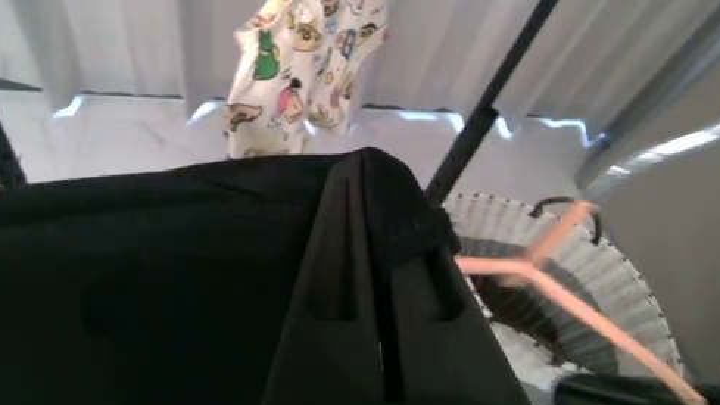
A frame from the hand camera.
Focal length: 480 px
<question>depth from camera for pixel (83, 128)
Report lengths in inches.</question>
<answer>It's roughly 54.9 in from the lens.</answer>
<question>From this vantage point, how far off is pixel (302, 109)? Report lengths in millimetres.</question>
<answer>Roughly 592 mm from the viewpoint.</answer>
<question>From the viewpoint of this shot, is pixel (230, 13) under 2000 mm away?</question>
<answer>yes</answer>
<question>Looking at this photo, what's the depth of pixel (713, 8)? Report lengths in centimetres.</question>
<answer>Approximately 155.3 cm.</answer>
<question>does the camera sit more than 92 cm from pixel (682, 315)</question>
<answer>yes</answer>
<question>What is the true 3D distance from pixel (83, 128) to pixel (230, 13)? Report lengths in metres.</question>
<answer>That's roughly 0.576 m.</answer>
